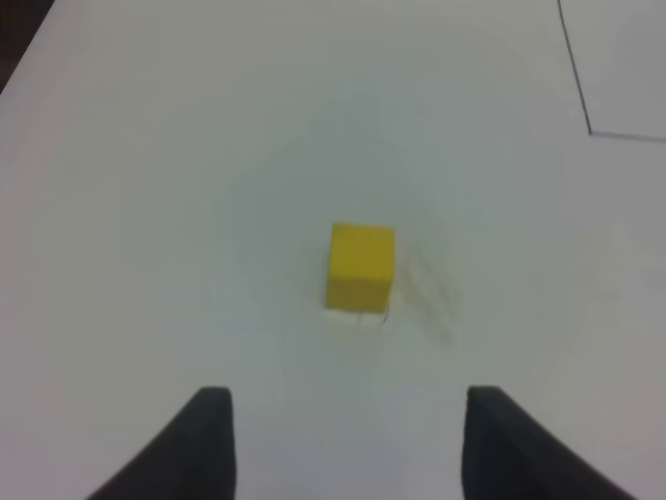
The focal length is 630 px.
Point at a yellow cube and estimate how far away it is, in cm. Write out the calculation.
Pixel: (361, 249)
Edge pixels: (357, 310), (364, 225)
Size in pixels = √((364 − 357)² + (310 − 225)²) = 85 px
Actual size ≈ 5.4 cm
Depth = focal length × actual size ÷ size in pixels = 630 × 5.4 ÷ 85 = 40.0 cm
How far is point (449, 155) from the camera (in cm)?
48.4
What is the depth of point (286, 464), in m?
0.349
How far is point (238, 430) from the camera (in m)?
0.356
